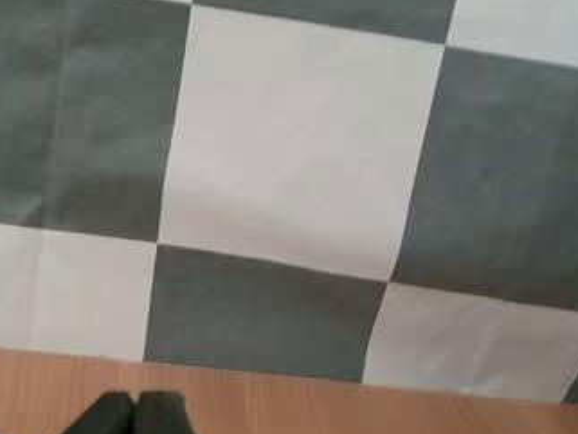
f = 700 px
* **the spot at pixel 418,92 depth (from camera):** 44cm
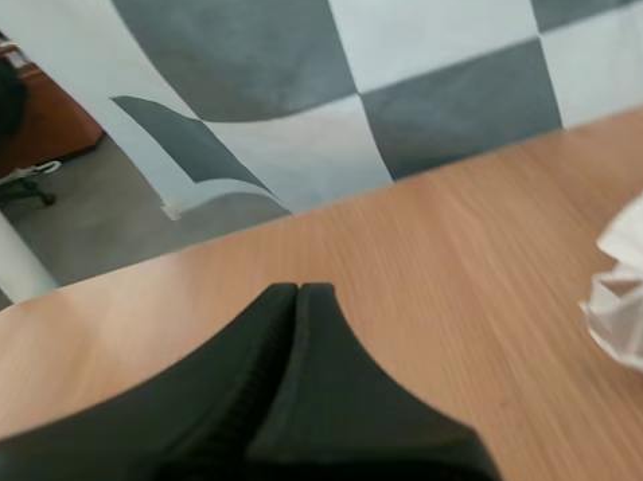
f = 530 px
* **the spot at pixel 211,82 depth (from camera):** 42cm
